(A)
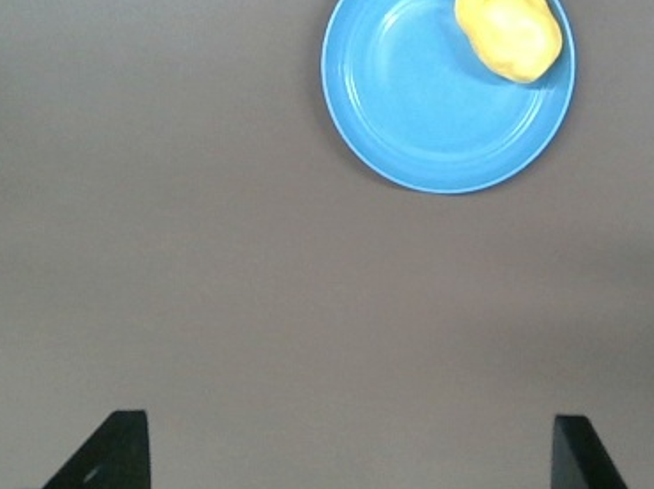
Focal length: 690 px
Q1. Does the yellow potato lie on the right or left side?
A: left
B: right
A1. B

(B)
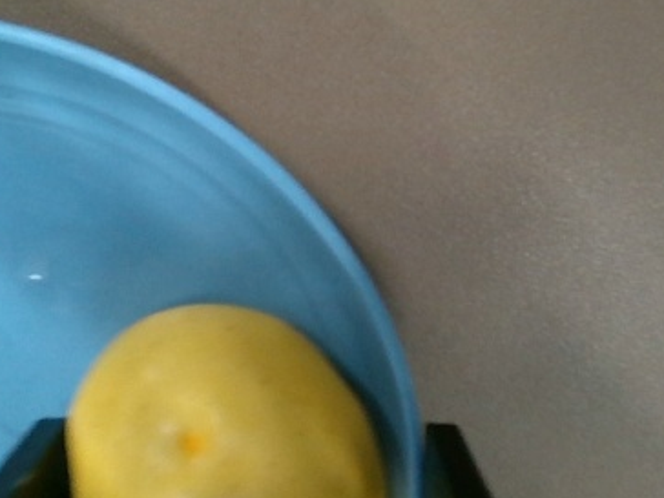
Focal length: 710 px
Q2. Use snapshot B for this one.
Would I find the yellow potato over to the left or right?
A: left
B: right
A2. A

